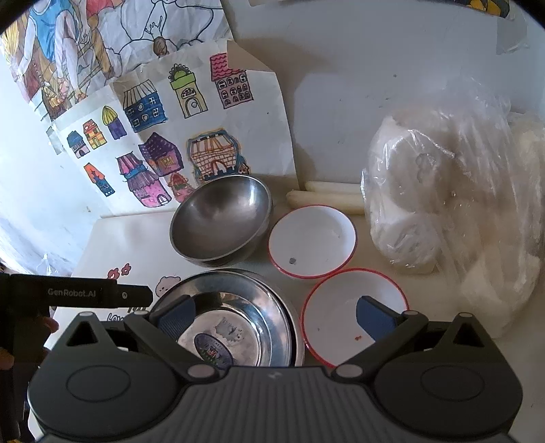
How far is the bulging plastic bag at <460, 204> located from point <239, 280>?
(a) 21cm (b) 4cm (c) 44cm (d) 10cm

a

How far is the deep steel bowl at <218, 222> located from point <172, 155>?
(a) 11cm (b) 19cm

a

How far is point <456, 70> located from point <86, 131>?
(a) 48cm (b) 26cm (c) 88cm (d) 14cm

a

How far is point <97, 332> located from point <479, 150>?
(a) 22cm (b) 32cm

a

How much farther from the viewer is point <456, 70> than point <479, 150>?
(a) 7cm (b) 4cm (c) 22cm (d) 12cm

b

Depth to point <172, 155>, please.
(a) 56cm (b) 31cm

b

Give me the depth of the deep steel bowl at <218, 222>.
(a) 16cm (b) 8cm (c) 30cm

c

